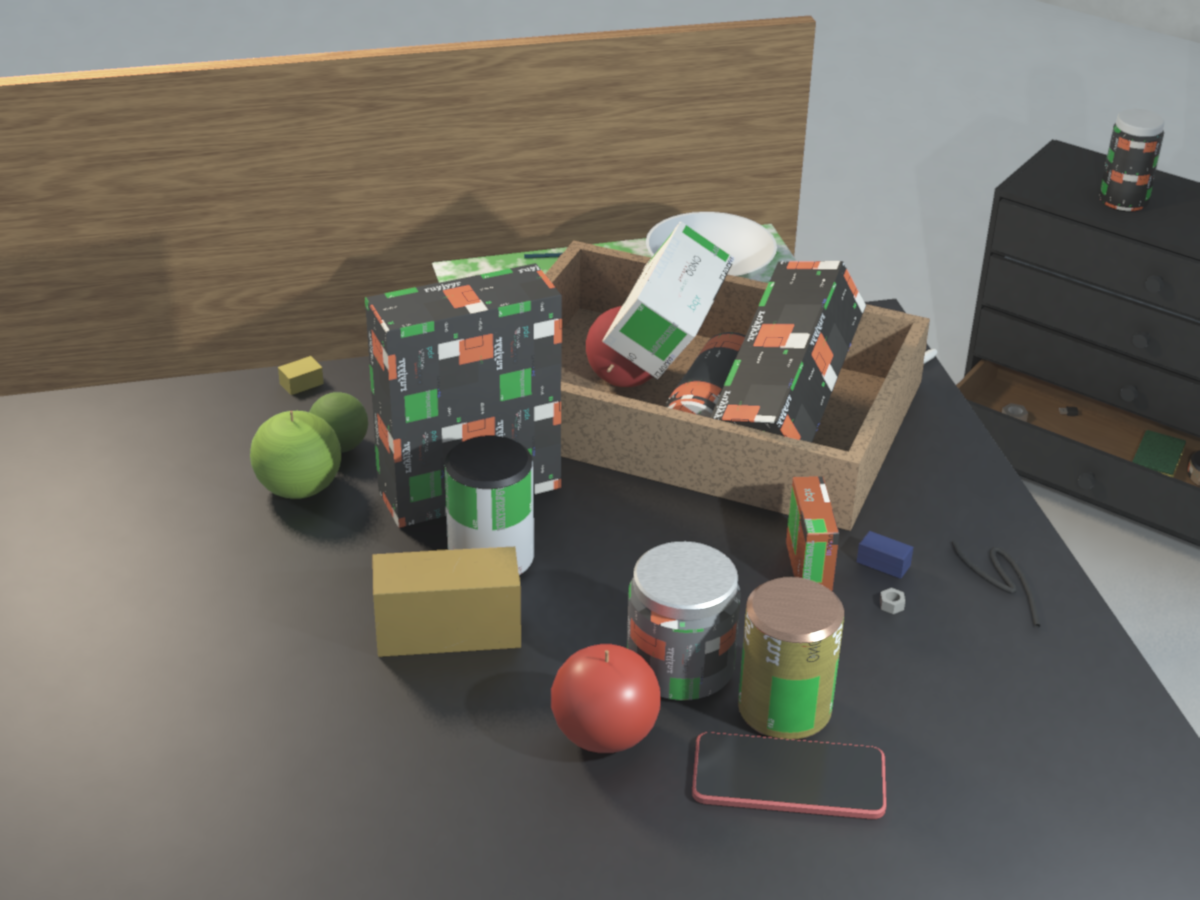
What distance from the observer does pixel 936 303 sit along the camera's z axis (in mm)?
3674

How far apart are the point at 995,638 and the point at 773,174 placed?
2.911ft

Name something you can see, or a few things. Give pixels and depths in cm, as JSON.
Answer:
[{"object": "block", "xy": [884, 554], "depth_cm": 155.3}]

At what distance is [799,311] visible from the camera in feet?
5.42

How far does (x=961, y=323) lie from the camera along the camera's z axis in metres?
3.61

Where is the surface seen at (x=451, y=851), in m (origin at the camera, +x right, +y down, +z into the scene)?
(-0.108, 0.292, 1.303)

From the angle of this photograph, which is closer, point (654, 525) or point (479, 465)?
point (479, 465)

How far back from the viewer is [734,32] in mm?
2098

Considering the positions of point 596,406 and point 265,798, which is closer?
point 265,798

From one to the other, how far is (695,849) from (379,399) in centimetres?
49.2

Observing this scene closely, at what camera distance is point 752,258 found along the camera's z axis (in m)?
1.98

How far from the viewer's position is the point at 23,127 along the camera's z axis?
77.57 inches

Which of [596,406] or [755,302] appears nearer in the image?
[596,406]

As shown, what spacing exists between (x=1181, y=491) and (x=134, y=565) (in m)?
1.86

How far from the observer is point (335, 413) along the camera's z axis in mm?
1657

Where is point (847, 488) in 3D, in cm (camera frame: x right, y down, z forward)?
(21.9, 3.4, 158.5)

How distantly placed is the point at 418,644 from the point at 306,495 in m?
0.22

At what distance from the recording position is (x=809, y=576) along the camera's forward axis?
59.71 inches
